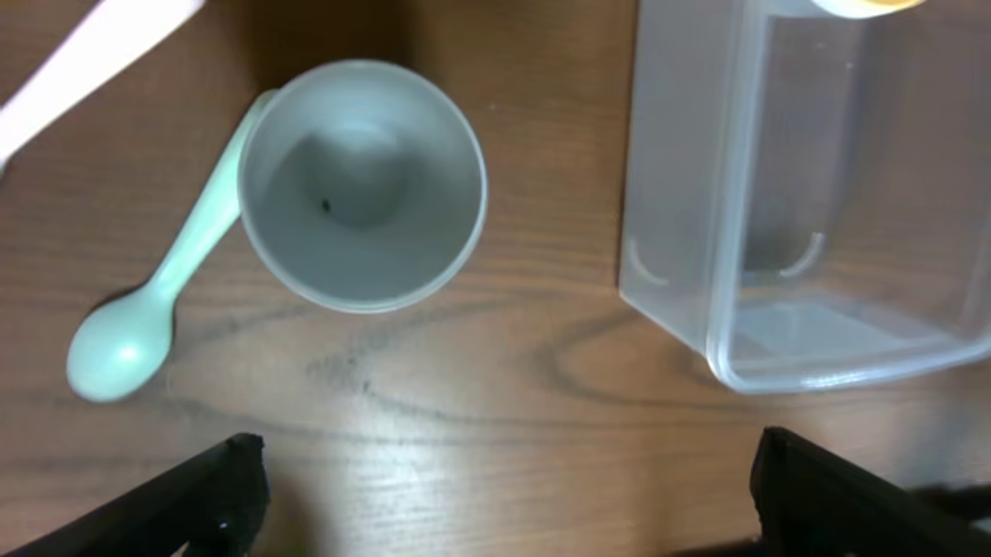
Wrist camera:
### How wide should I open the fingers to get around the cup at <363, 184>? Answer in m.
0.074 m

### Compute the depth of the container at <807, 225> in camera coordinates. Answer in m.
0.329 m

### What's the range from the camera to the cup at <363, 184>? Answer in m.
0.232 m

